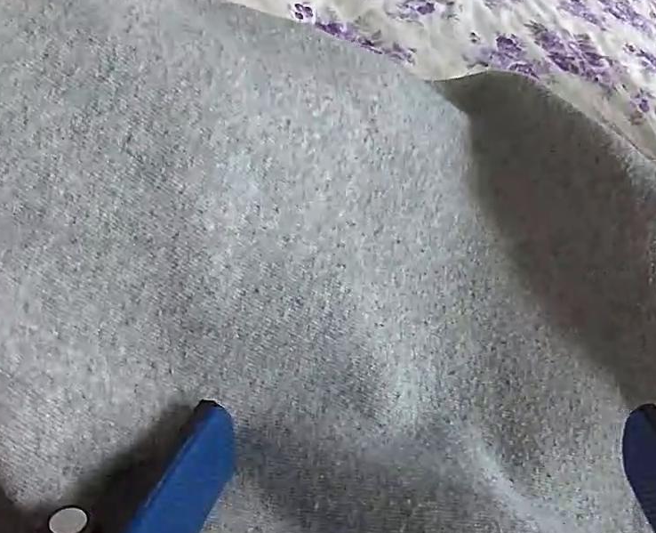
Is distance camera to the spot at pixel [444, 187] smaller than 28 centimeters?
yep

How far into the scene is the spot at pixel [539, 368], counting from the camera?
roughly 14.5 centimeters

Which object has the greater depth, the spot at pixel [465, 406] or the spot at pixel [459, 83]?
the spot at pixel [459, 83]

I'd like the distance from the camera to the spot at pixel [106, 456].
roughly 9.7 centimeters

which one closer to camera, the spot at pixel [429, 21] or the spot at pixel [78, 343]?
the spot at pixel [78, 343]

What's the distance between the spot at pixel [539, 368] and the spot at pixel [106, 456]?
roughly 11.5 centimeters

